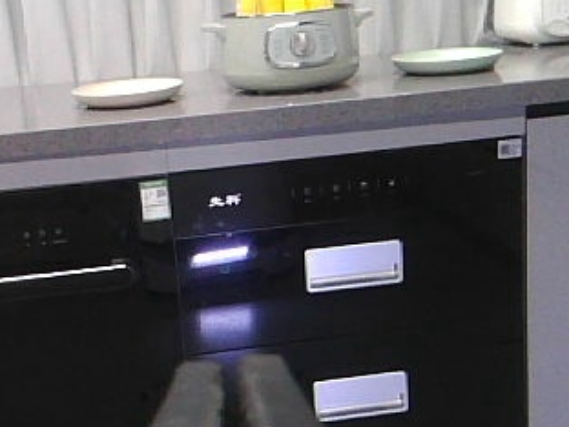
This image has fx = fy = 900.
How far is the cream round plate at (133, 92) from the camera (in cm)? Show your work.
True size ≈ 17.1 cm
Edges: (77, 97), (179, 89)
Size in the image = √((179 - 77)² + (97 - 89)²) = 102 px
Depth = focal length × true size / size in the image = 900 × 17.1 / 102 = 150.9 cm
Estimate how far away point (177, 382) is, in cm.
10.8
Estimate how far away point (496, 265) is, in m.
1.518
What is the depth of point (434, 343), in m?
1.539
